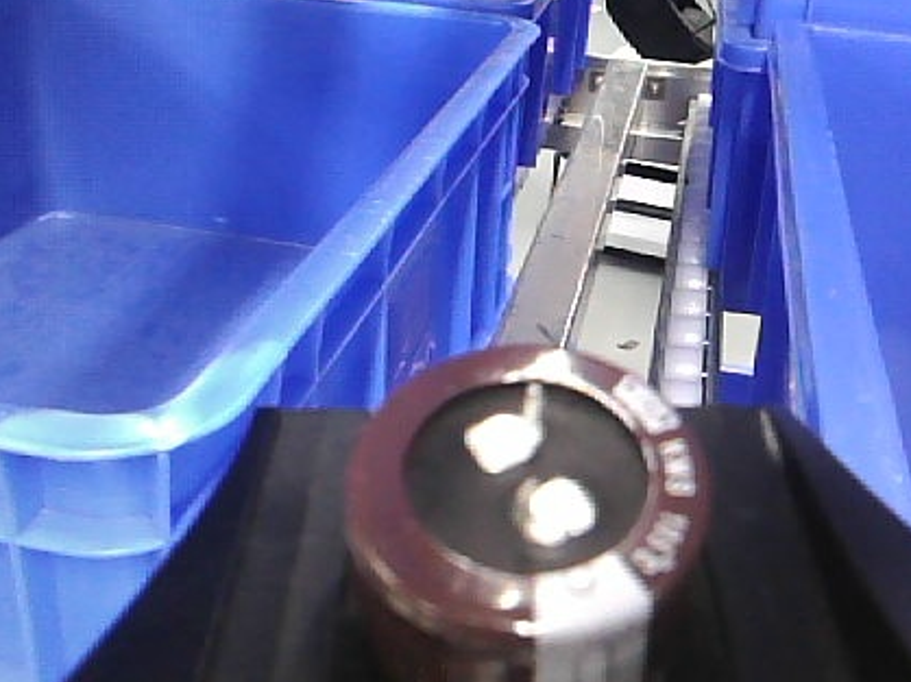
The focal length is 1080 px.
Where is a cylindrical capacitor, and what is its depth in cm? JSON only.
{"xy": [530, 489], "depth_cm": 8.7}
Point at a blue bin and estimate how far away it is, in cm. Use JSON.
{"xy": [118, 223], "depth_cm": 66.8}
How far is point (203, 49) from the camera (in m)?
0.63
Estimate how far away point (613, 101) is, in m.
0.98
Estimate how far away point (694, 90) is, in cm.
107.3
